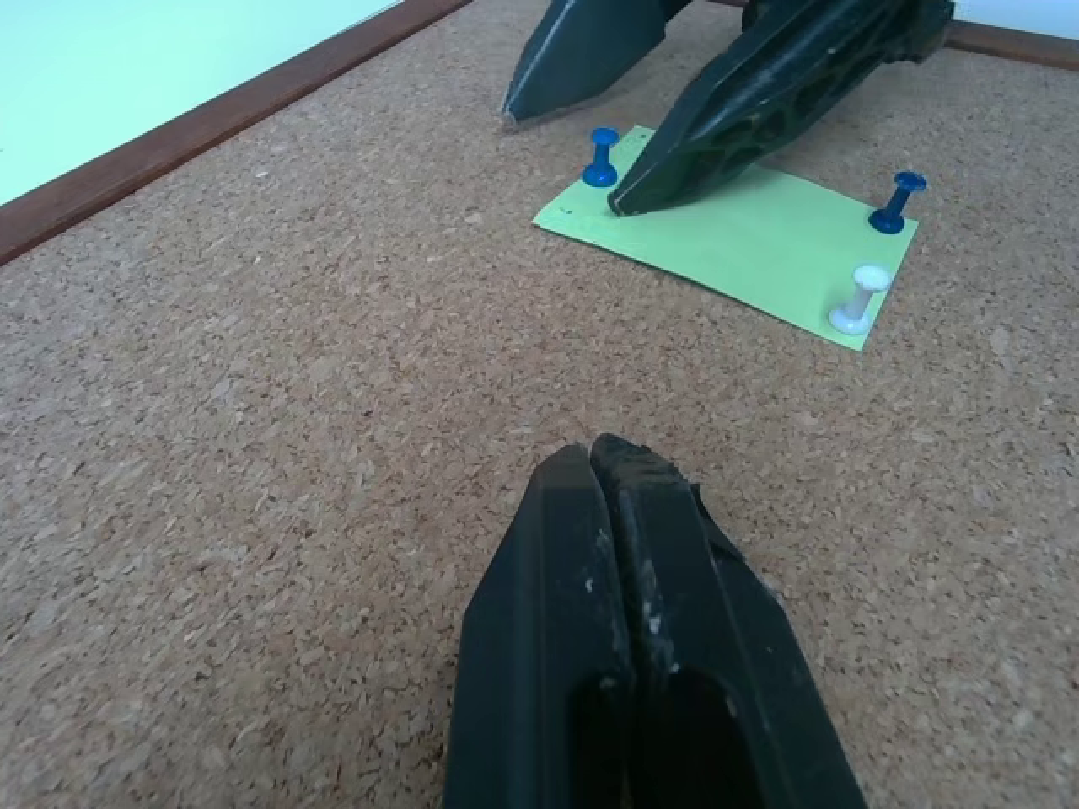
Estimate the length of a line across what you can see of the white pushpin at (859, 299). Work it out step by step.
Physical span ~ 1.4 cm
Edge pixels: (843, 332), (876, 266)
Span in pixels = sqrt((876 - 843)**2 + (332 - 266)**2) = 74 px
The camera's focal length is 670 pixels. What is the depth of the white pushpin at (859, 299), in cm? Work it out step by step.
Distance from the camera = focal length * physical span / span in pixels = 670 * 1.4 / 74 = 12.7 cm
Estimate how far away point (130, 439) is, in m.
0.111
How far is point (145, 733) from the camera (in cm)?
8.2
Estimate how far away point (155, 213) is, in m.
0.154
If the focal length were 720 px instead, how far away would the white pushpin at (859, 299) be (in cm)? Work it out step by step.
Distance from the camera = focal length * physical span / span in pixels = 720 * 1.4 / 74 = 13.6 cm
